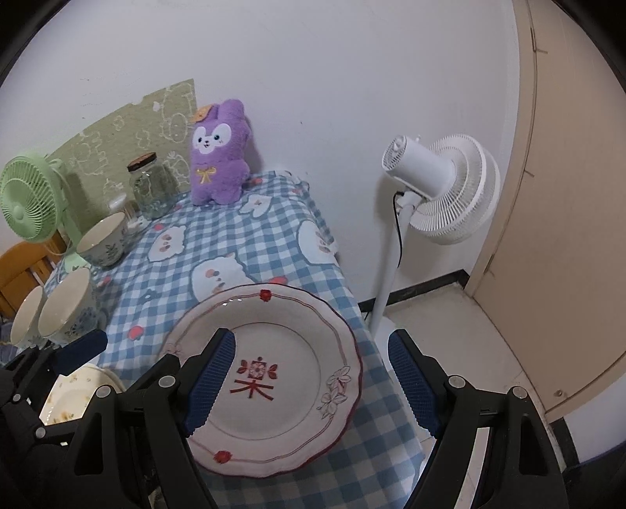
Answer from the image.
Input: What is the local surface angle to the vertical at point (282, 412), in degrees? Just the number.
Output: 89
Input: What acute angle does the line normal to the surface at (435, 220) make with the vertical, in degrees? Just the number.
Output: 64
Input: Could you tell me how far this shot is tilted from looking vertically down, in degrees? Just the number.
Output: 50
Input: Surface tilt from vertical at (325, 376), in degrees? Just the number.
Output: 45
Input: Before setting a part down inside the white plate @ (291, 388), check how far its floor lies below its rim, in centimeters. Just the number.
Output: 2.7
